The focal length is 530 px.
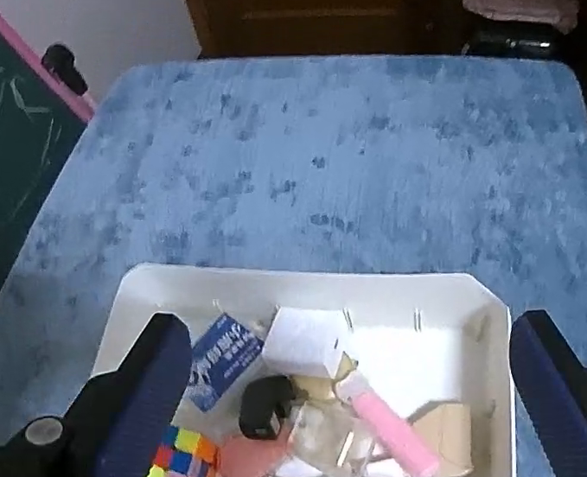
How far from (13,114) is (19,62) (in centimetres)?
8.7

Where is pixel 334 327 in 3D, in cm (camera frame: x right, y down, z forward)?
(3.1, 7.0, 41.3)

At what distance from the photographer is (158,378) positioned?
0.096 meters

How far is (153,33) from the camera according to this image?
1472 millimetres

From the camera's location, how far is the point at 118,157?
0.641 meters

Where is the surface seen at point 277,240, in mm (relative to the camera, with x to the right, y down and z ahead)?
(-16, 2, 519)

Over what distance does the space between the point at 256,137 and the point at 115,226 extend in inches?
7.52

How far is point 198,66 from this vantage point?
723mm

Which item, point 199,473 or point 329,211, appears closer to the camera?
point 199,473

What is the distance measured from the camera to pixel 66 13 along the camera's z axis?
1107 millimetres

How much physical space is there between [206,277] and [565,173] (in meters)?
0.364

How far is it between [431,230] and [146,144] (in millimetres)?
366

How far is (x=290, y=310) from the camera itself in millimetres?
432

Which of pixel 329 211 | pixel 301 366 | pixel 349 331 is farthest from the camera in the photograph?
pixel 329 211

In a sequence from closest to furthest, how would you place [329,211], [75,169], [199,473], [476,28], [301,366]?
[199,473]
[301,366]
[329,211]
[75,169]
[476,28]

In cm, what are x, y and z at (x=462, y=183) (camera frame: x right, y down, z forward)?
(16.9, -5.3, 51.4)

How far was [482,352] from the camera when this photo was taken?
0.406 metres

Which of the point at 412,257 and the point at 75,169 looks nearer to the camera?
the point at 412,257

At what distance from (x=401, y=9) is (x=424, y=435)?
1399 mm

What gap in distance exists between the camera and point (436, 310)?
16.01 inches

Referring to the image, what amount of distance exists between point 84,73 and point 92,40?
3.64 inches

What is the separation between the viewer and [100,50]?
1.263m
